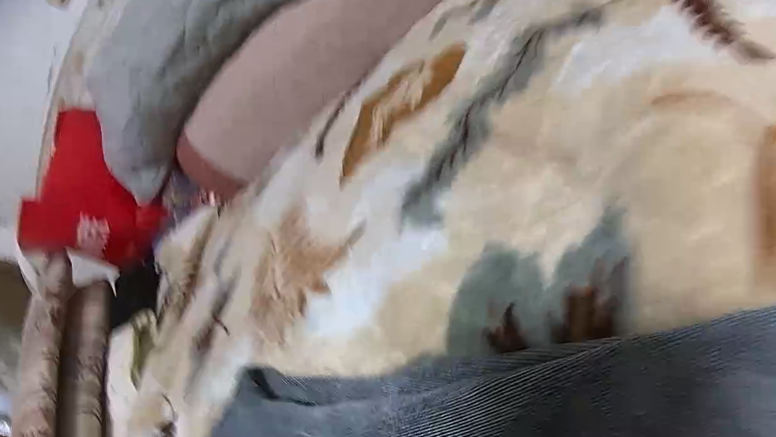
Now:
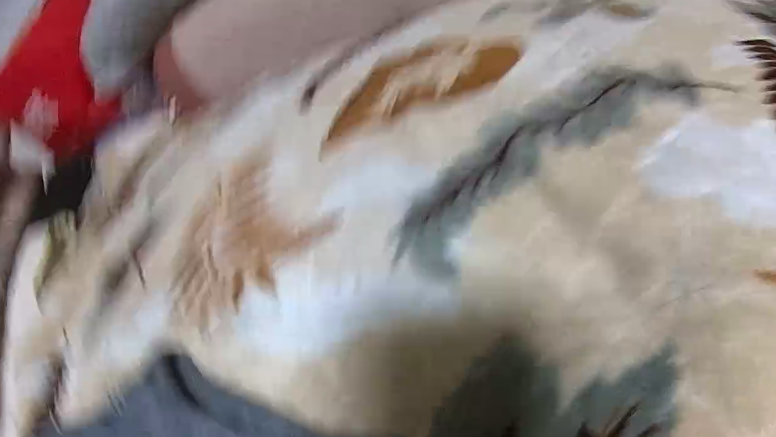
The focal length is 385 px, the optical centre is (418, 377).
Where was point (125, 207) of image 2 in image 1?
[196, 285]
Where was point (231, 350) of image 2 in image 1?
[305, 347]
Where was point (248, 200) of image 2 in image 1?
[296, 242]
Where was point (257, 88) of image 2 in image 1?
[280, 158]
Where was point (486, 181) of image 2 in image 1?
[459, 154]
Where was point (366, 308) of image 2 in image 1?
[392, 273]
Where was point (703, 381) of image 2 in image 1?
[646, 206]
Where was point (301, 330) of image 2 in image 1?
[351, 310]
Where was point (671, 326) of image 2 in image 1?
[610, 182]
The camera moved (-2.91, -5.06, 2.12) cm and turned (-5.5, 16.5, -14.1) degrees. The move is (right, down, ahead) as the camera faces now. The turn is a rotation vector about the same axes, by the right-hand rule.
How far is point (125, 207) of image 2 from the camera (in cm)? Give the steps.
In image 1: (196, 285)
Lens distortion: too large to triangulate
Estimated depth ~ 35.4 cm
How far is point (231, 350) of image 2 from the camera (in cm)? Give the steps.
In image 1: (305, 347)
Lens distortion: too large to triangulate
Estimated depth ~ 18.1 cm
